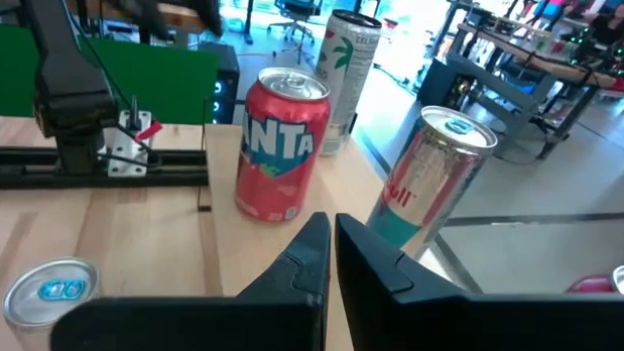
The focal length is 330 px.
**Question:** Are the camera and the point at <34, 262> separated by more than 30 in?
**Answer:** no

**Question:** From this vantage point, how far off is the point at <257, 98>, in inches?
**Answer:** 8.9 in

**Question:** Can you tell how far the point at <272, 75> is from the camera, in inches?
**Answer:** 9.6 in

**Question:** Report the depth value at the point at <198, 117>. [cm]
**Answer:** 154.2 cm

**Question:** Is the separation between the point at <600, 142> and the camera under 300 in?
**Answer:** yes

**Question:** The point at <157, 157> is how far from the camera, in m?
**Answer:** 0.515 m

